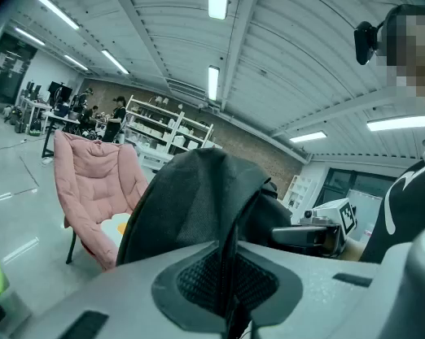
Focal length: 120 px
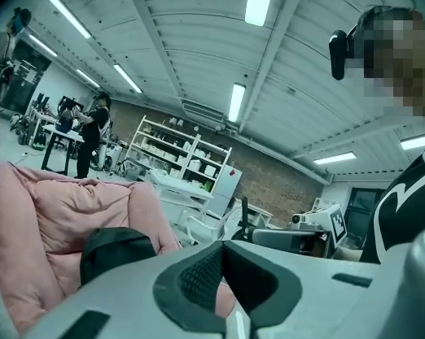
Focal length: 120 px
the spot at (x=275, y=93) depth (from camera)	2.00 m
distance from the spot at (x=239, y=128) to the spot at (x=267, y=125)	0.86 m
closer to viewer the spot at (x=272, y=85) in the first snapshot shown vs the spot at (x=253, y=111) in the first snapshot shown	the spot at (x=272, y=85) in the first snapshot shown
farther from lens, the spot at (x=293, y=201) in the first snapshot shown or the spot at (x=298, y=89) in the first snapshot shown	the spot at (x=293, y=201) in the first snapshot shown
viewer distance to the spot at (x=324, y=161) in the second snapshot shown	2.47 m
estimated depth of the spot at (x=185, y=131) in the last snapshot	3.78 m
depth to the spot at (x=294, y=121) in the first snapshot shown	2.90 m
